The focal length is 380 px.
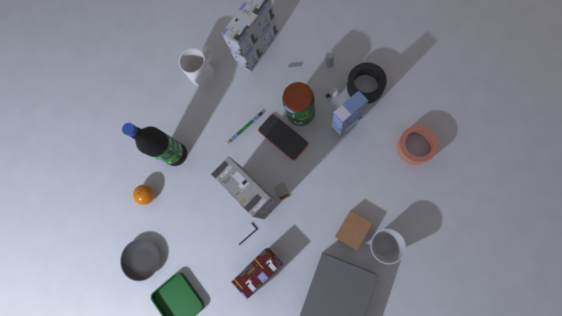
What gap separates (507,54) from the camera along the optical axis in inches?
45.31

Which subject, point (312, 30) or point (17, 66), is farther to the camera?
point (17, 66)

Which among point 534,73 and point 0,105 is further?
point 0,105

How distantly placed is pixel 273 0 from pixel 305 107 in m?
0.461

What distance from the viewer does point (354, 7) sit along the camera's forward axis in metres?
1.233

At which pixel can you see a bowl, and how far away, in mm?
(140,259), 1148 mm

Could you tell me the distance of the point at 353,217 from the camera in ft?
3.517

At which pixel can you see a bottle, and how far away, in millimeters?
[157, 144], 1003 millimeters

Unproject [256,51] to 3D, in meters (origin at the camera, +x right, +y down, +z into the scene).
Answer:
(-0.074, -0.325, 1.174)

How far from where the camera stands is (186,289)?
1118 mm

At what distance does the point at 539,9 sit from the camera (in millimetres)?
1166

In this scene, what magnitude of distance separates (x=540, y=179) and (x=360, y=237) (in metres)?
0.529

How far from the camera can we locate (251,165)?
1.171 meters

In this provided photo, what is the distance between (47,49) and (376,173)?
118.0 cm

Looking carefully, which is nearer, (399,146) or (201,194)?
(399,146)

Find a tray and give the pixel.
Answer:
[177,298]

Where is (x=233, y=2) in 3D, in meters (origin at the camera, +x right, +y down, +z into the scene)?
(-0.158, -0.520, 1.283)

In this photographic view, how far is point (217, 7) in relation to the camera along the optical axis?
128.6cm

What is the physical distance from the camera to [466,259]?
1055mm

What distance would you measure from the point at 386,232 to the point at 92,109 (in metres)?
1.000
